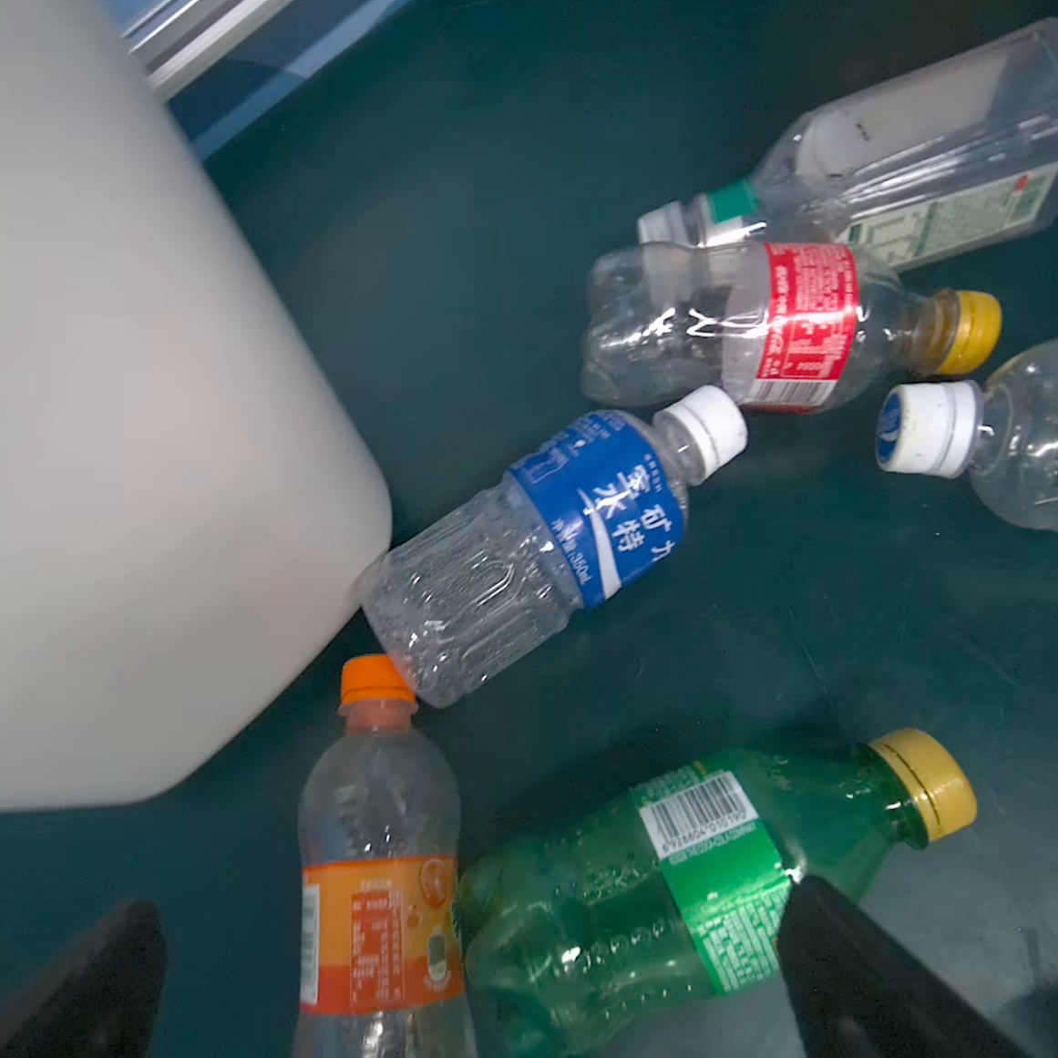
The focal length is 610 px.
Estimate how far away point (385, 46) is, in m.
0.45
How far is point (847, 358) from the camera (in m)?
0.23
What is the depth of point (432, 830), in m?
0.21
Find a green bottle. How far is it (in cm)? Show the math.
Pixel: (622, 915)
Edge pixels: (468, 980), (962, 773)
Apparent span = √((962 − 468)² + (980 − 773)²) = 536 px
Real span ≈ 16.0 cm
Depth = focal length × real span ÷ apparent span = 610 × 16.0 ÷ 536 = 18.2 cm
